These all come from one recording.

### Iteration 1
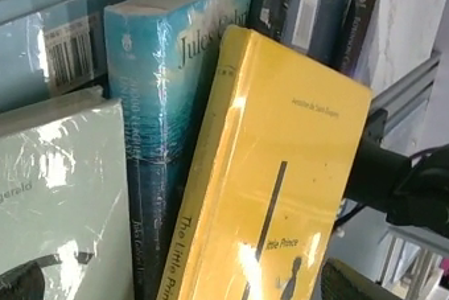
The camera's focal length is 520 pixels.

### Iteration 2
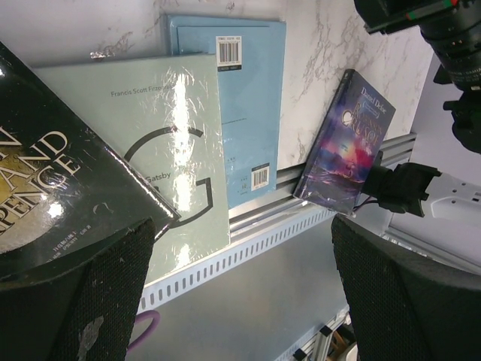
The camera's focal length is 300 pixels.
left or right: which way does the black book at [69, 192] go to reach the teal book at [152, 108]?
right
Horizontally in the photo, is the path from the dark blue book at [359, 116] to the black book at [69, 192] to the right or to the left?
left
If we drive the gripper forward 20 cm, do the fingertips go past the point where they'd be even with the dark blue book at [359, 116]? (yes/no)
no
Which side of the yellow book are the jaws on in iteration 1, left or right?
left
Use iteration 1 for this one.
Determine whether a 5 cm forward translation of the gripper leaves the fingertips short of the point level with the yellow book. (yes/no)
yes
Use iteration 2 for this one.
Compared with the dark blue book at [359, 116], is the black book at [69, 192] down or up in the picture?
down
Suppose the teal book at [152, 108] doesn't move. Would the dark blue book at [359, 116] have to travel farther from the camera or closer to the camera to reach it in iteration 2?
closer
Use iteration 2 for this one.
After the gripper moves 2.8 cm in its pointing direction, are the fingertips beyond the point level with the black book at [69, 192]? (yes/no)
no
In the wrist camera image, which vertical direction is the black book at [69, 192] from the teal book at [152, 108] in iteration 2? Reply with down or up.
down
